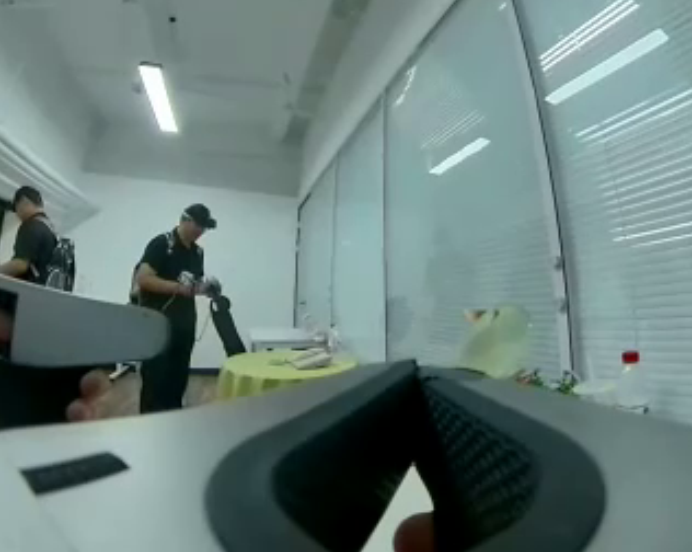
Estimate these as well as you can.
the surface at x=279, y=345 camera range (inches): 116
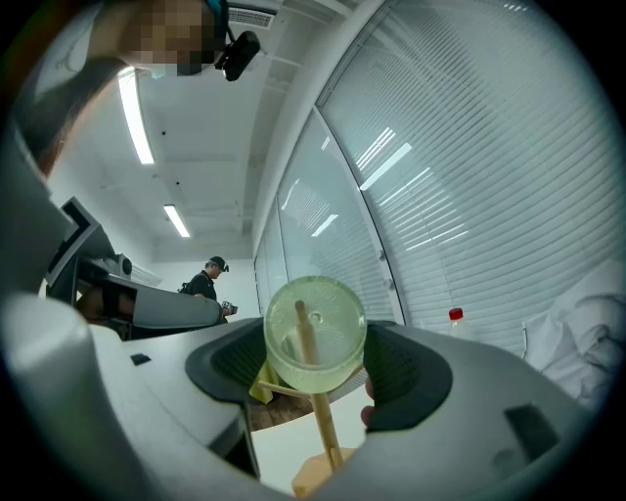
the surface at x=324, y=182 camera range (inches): 33
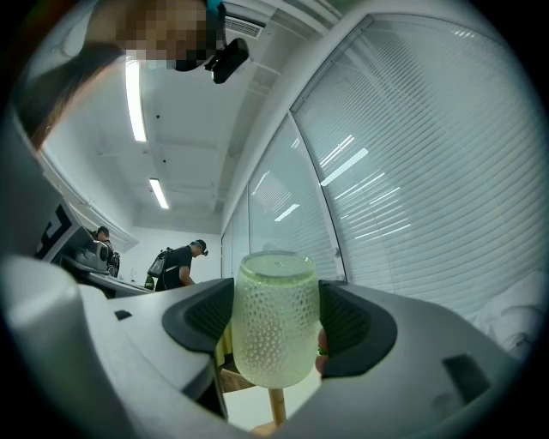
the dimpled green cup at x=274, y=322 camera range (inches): 3
